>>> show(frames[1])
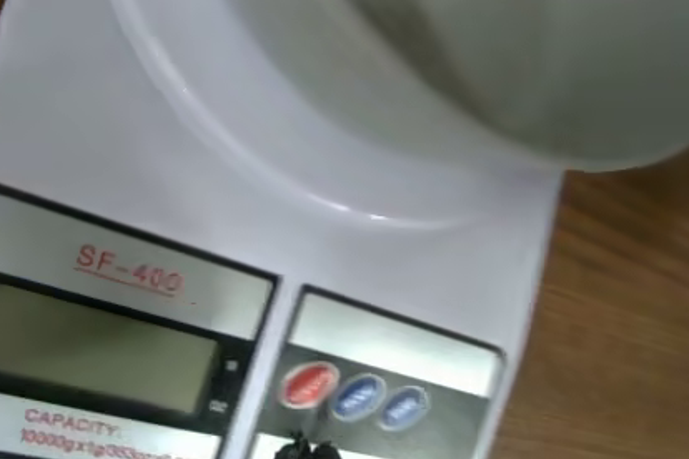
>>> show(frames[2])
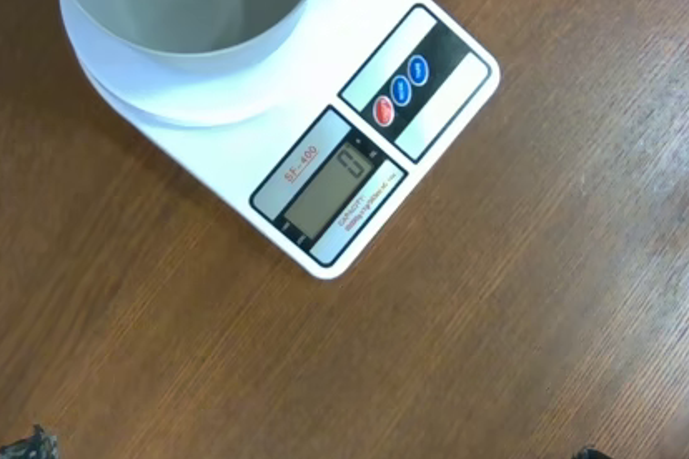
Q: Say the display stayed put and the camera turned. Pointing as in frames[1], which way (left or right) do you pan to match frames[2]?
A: left
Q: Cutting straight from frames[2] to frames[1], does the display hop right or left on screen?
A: left
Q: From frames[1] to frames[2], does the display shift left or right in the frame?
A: right
